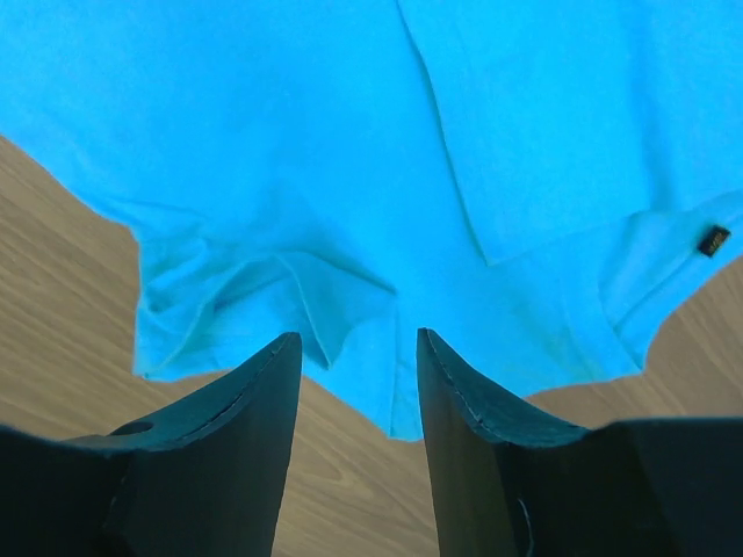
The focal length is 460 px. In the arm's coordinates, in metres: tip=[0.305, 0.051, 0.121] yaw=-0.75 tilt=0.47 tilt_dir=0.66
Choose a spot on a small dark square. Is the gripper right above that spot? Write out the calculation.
Small dark square: pixel (718, 234)
Going straight down, the gripper lands at: (349, 246)
Error right in the picture ≈ 0.195 m
Error up in the picture ≈ 0.002 m
Picture right, in the arm's axes = (cos(yaw), sin(yaw)) = (cos(-0.75), sin(-0.75)) = (0.732, -0.682)
Picture up, in the arm's axes = (-sin(yaw), cos(yaw)) = (0.682, 0.732)
Move = error right × picture right + error up × picture up = 0.195 × (0.732, -0.682) + 0.002 × (0.682, 0.732) = (0.144, -0.132) m
Target = tip + move = (0.305, 0.051) + (0.144, -0.132) = (0.449, -0.081) m
Length of the move = √(0.144² + (-0.132)²) = 0.195 m
Lined up (within 0.02 m)? 0.195 ≥ 0.02, so no
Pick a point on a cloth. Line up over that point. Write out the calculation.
Cloth: pixel (502, 176)
Going straight down, the gripper lands at: (349, 246)
Error right in the picture ≈ 0.075 m
Error up in the picture ≈ 0.034 m
Picture right, in the arm's axes = (cos(yaw), sin(yaw)) = (cos(-0.75), sin(-0.75)) = (0.732, -0.682)
Picture up, in the arm's axes = (-sin(yaw), cos(yaw)) = (0.682, 0.732)
Move = error right × picture right + error up × picture up = 0.075 × (0.732, -0.682) + 0.034 × (0.682, 0.732) = (0.078, -0.026) m
Target = tip + move = (0.305, 0.051) + (0.078, -0.026) = (0.383, 0.025) m
Length of the move = √(0.078² + (-0.026)²) = 0.082 m
Lined up already (within 0.02 m)? 0.082 ≥ 0.02, so no
